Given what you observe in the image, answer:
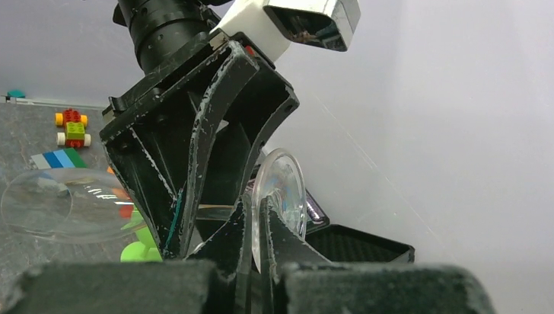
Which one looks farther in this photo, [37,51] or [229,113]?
[37,51]

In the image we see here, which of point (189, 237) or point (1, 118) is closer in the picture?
point (189, 237)

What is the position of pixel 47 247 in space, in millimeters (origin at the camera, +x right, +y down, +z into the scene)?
(-377, 148, 514)

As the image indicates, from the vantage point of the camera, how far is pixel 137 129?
0.592 feet

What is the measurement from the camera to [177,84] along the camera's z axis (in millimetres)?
170

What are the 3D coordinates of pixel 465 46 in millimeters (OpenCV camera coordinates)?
(355, -207, 639)

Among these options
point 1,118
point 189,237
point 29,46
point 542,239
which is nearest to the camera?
point 189,237

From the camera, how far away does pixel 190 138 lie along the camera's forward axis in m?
0.180

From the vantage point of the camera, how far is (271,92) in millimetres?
217

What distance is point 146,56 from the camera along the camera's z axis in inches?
8.01

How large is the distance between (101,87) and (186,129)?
0.815m

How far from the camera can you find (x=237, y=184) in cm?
21.9

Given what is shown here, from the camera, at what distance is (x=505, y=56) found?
59.2cm

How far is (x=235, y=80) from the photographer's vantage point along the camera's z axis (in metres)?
0.168

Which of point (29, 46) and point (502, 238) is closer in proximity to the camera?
point (502, 238)

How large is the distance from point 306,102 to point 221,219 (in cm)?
75.2

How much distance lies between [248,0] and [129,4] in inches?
3.56

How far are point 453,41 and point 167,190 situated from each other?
66.6cm

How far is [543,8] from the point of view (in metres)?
0.556

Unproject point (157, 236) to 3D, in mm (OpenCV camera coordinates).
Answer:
(-68, 45, 182)

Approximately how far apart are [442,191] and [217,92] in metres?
0.627

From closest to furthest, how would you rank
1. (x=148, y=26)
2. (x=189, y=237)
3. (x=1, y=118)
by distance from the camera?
(x=189, y=237)
(x=148, y=26)
(x=1, y=118)

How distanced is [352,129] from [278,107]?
24.94 inches
